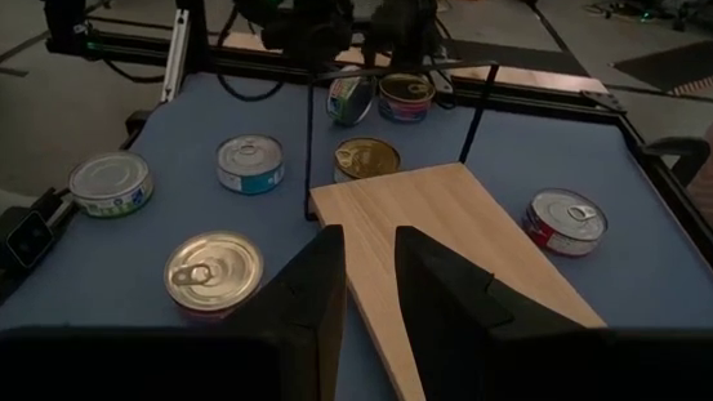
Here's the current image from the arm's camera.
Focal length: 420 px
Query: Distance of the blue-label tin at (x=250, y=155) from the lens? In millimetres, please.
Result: 516 millimetres or so.
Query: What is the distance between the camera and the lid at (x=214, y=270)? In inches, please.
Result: That's 14.6 inches.
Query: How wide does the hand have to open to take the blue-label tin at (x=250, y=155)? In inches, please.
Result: Something like 3.0 inches.
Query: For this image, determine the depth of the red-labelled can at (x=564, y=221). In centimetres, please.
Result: Its depth is about 47.2 centimetres.
